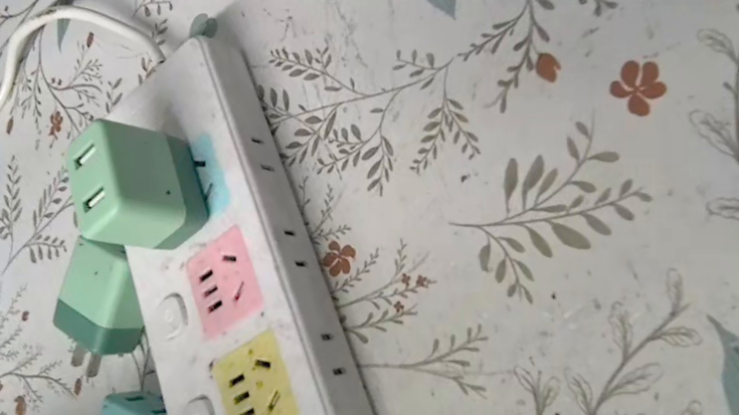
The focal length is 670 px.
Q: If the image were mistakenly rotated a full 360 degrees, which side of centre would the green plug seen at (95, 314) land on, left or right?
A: left
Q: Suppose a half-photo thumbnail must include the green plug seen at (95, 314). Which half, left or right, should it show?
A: left
